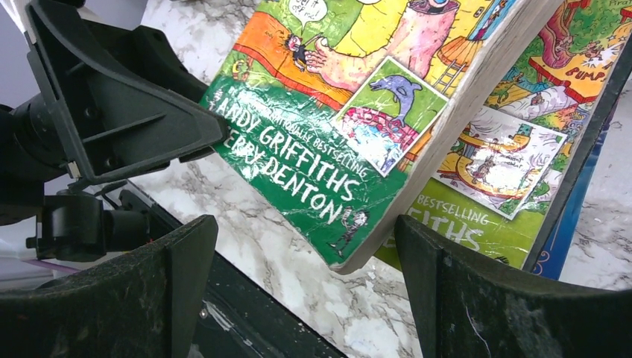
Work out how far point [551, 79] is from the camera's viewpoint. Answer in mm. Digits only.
127
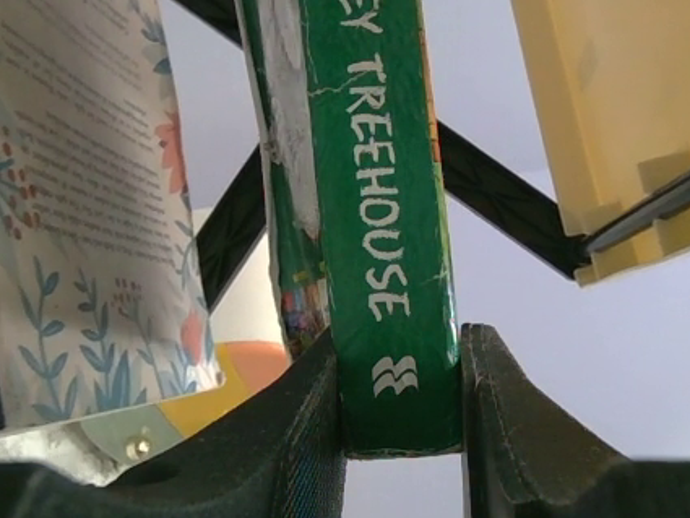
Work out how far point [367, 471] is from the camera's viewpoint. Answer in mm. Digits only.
844
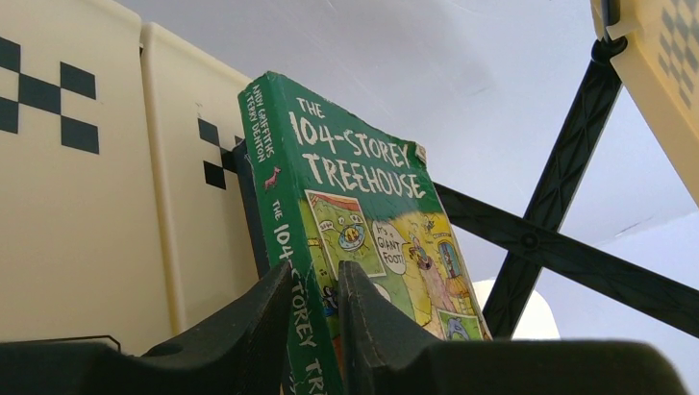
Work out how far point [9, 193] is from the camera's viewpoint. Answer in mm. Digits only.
118
